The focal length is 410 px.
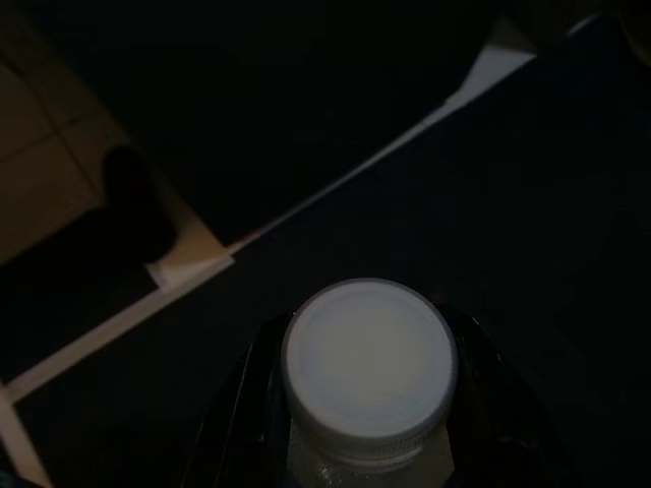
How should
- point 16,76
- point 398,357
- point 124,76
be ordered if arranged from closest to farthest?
point 398,357 < point 124,76 < point 16,76

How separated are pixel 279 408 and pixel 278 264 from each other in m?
0.631

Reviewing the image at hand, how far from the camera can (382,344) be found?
0.080 meters

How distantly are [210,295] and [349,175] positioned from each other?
322 mm

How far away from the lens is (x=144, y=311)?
2.232 ft

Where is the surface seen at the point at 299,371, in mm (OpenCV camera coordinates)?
(-4, 25, 77)

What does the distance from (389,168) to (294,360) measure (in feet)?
2.303

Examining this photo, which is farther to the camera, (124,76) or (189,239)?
(189,239)

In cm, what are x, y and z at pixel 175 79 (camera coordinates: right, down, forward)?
(-11.3, -12.0, 31.6)

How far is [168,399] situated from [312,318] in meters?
0.655

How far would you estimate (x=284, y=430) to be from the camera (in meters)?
0.075

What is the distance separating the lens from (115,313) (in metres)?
0.679

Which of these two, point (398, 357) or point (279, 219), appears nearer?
point (398, 357)

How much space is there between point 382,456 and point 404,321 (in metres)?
0.025

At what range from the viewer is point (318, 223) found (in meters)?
0.724

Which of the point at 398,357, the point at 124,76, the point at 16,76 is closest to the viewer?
the point at 398,357

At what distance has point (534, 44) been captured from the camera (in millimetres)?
838

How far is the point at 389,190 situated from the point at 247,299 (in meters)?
0.313

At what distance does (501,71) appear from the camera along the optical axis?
2.678 feet

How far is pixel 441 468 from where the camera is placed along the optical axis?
0.087 m

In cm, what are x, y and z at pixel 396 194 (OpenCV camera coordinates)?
(13.3, -7.4, 73.9)

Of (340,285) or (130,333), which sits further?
(130,333)

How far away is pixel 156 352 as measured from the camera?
2.174 ft
